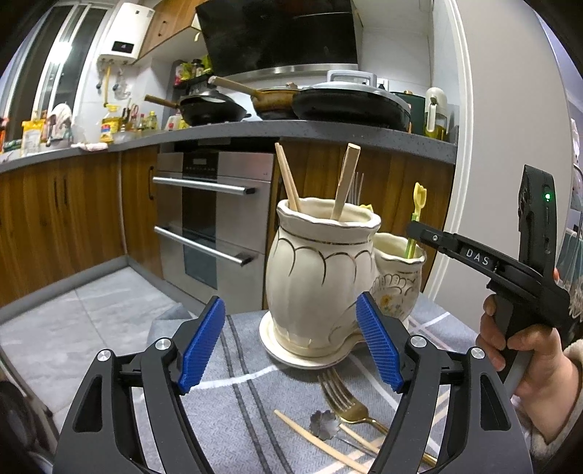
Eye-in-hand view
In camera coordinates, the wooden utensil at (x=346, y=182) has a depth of 12.4 cm.
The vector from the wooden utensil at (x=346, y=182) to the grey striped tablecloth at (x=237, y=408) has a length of 19.1 cm.
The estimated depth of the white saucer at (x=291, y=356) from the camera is 19.2 cm.
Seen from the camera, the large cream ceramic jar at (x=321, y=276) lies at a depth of 15.3 cm.
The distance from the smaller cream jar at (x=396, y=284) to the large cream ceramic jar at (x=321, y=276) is 8.9 cm.
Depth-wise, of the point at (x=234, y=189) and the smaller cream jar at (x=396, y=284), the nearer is the smaller cream jar at (x=396, y=284).
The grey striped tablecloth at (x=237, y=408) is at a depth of 14.6 cm.
